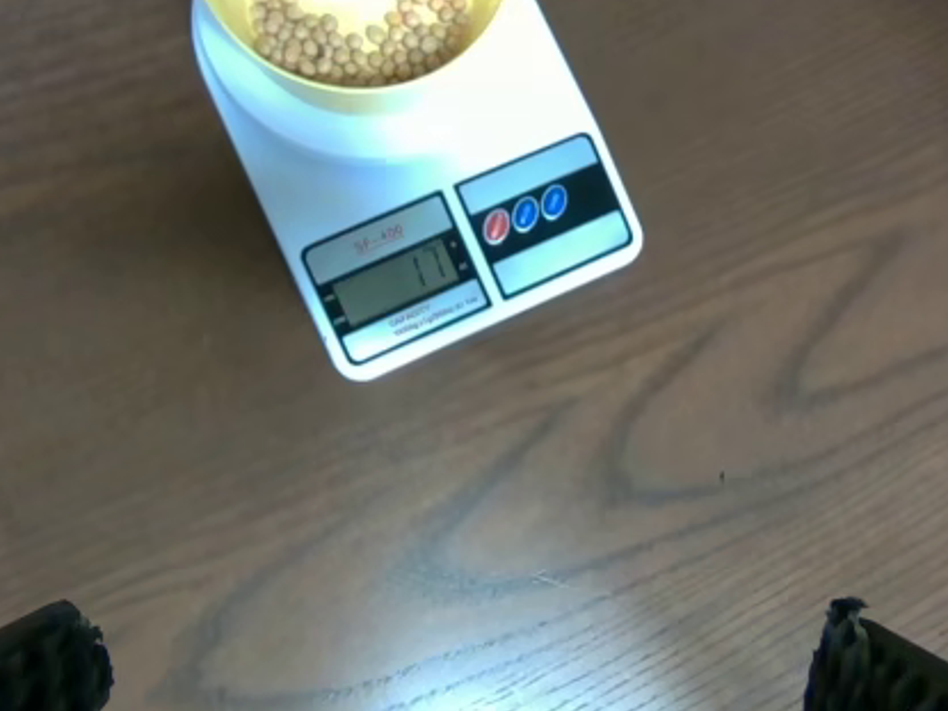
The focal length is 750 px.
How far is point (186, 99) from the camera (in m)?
0.340
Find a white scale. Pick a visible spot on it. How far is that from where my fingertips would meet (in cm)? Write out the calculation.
Where the fingertips would meet: at (457, 658), depth ≈ 9.5 cm
White scale: at (451, 213), depth ≈ 32.6 cm
Forward = object depth - fingertip depth = 32.6 - 9.5 = 23.1 cm
Right of the fingertips ≈ -0.5 cm
Down from the fingertips ≈ -11.4 cm
Distance = sqrt(forward^2 + right^2 + down^2) = sqrt(23.1^2 + (-0.5)^2 + (-11.4)^2) = 25.8 cm
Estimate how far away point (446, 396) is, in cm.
33.8
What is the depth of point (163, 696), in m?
0.313
